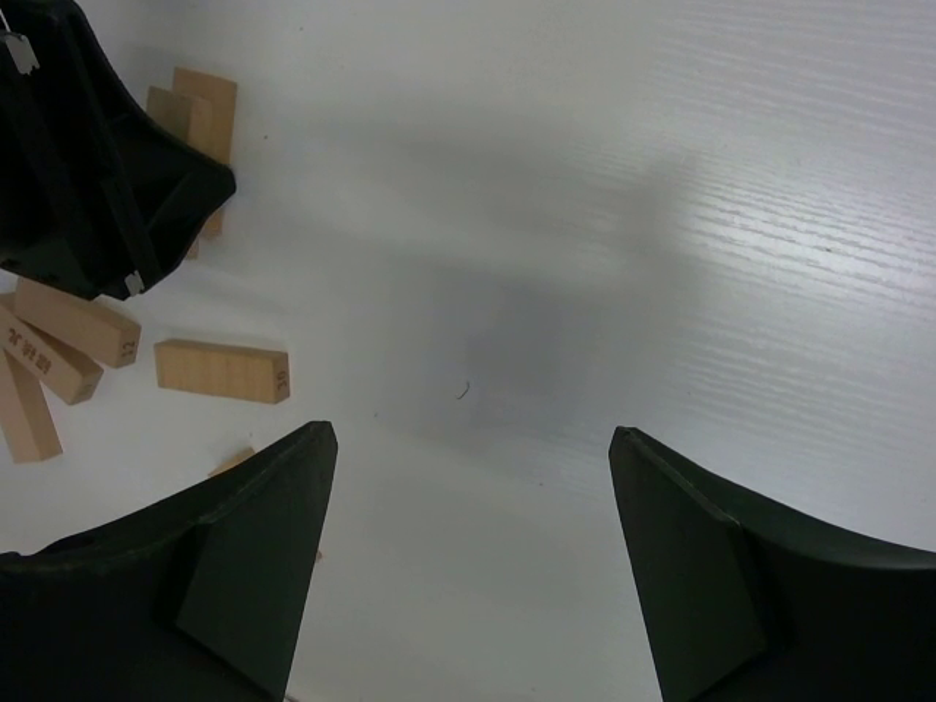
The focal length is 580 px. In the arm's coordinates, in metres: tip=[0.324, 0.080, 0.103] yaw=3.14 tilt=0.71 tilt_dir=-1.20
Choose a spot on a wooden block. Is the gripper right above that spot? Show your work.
Wooden block: at (190, 366)
Going straight down, the gripper lands at: (547, 355)
Error right in the picture ≈ -0.187 m
Error up in the picture ≈ -0.013 m
Picture right, in the arm's axes = (cos(yaw), sin(yaw)) = (cos(3.14), sin(3.14)) = (-1.000, 0.002)
Picture up, in the arm's axes = (-sin(yaw), cos(yaw)) = (-0.002, -1.000)
Move = error right × picture right + error up × picture up = -0.187 × (-1.000, 0.002) + (-0.013) × (-0.002, -1.000) = (0.187, 0.013) m
Goal = tip + move = (0.324, 0.080) + (0.187, 0.013) = (0.511, 0.093) m
Length of the move = √(0.187² + 0.013²) = 0.187 m
Lined up (within 0.02 m)? 0.187 ≥ 0.02, so no
